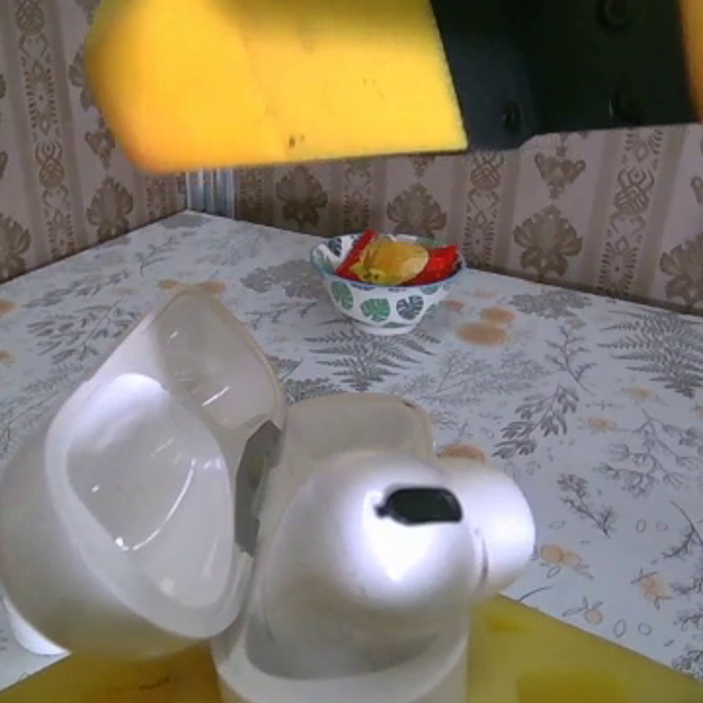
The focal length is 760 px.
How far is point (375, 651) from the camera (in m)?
0.055
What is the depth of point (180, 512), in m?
0.062
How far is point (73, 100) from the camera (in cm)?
71.4
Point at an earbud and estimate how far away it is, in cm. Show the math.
Pixel: (383, 551)
Edge pixels: (327, 461), (434, 634)
Size in the image = √((434 − 327)² + (634 − 461)²) = 203 px
Physical size ≈ 1.5 cm
Distance = focal length × physical size / size in the image = 760 × 1.5 / 203 = 5.6 cm
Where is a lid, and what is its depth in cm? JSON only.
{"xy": [127, 506], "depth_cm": 5.9}
